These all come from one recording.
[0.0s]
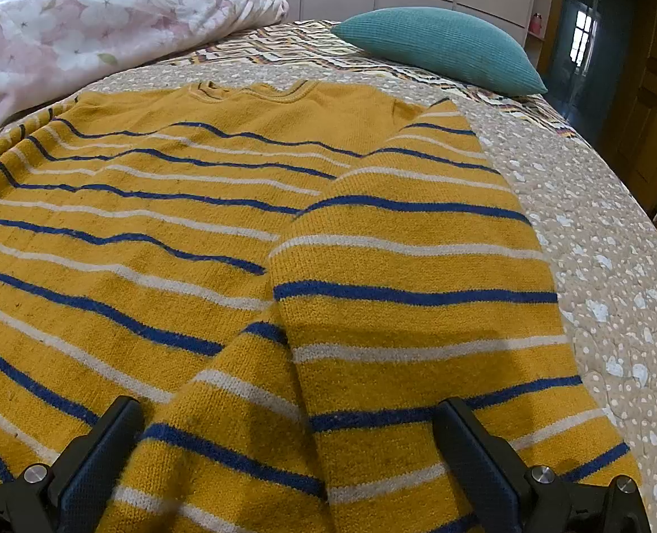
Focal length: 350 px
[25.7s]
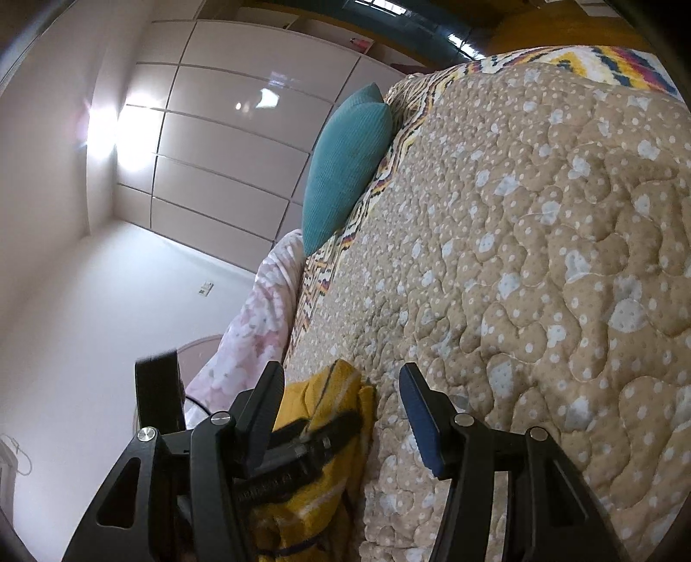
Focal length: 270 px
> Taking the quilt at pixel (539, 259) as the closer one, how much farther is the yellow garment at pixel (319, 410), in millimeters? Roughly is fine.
~90 mm
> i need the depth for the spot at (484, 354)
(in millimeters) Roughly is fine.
~103 mm
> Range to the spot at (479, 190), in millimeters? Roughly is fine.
~142 mm
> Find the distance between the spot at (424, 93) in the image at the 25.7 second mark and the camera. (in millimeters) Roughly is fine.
~357 mm
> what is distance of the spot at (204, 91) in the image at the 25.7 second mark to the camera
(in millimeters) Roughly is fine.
~1360 mm
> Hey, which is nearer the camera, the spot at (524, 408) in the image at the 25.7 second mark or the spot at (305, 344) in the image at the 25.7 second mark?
the spot at (524, 408) in the image at the 25.7 second mark
